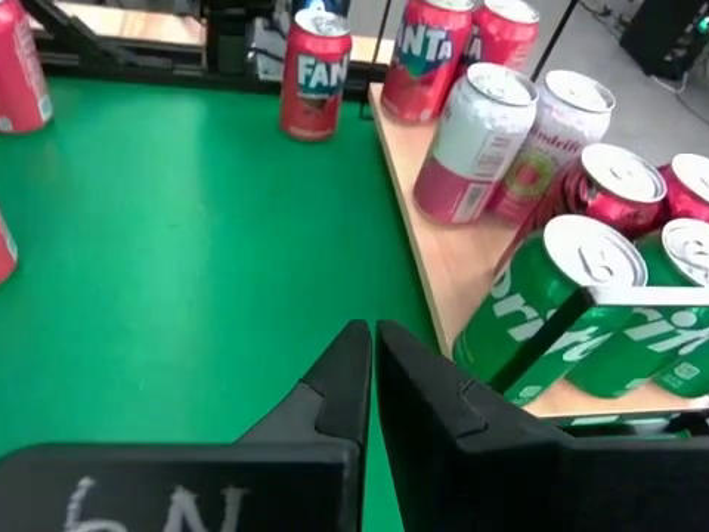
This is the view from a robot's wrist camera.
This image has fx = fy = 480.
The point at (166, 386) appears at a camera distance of three hundred twenty-three millimetres.
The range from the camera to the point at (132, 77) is five hundred twenty-eight millimetres.
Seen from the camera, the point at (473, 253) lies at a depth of four hundred six millimetres.
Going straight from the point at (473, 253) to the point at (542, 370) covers one hundred fifty-seven millimetres.
